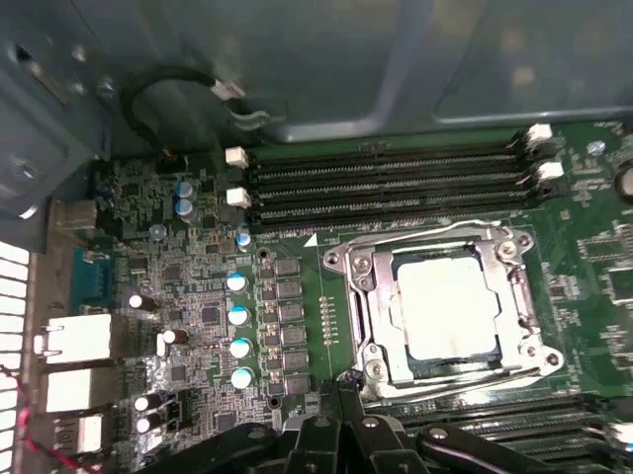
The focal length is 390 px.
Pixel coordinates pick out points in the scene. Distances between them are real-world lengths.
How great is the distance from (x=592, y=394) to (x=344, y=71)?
0.579 feet

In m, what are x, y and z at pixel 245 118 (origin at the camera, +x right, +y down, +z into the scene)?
(-0.032, -0.058, 0.181)

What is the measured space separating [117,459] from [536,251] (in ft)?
0.697

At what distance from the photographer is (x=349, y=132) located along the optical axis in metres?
0.204

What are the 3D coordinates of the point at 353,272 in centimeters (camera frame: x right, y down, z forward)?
(1.8, 1.4, 18.2)

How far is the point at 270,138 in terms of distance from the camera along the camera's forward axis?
0.658ft

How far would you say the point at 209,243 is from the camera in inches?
7.42

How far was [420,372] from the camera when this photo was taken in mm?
174

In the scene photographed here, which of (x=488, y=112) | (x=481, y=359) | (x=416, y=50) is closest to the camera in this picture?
(x=416, y=50)

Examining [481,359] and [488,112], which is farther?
[488,112]

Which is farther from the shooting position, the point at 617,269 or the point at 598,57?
the point at 617,269

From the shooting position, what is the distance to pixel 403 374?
0.169 meters

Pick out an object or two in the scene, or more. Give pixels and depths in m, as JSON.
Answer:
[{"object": "cpu", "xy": [445, 308], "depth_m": 0.175}, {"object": "green motherboard", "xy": [197, 286], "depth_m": 0.183}]

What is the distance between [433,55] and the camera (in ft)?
0.506

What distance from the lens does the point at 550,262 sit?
190 millimetres

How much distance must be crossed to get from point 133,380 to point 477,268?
163mm

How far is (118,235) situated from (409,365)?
0.149 m

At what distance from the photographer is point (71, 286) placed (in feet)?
0.551
